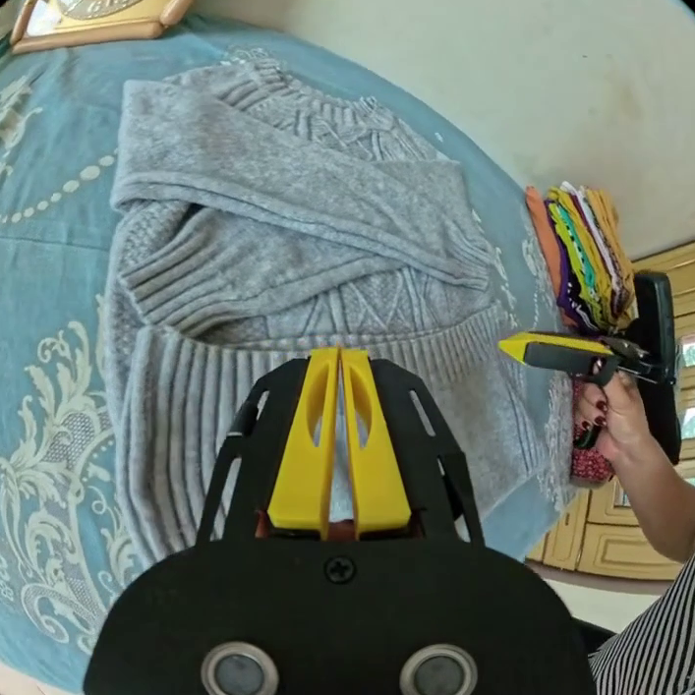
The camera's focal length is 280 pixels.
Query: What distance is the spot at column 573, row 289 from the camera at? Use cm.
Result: Around 72.9 cm.
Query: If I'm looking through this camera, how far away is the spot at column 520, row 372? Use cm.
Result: It's roughly 48.6 cm from the lens.
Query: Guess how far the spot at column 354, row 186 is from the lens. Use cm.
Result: It's 32.1 cm away.
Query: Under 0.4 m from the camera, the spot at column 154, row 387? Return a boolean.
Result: true
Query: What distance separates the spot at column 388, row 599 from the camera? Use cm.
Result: Its depth is about 4.0 cm.
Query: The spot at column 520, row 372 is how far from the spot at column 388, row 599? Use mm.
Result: It's about 558 mm.
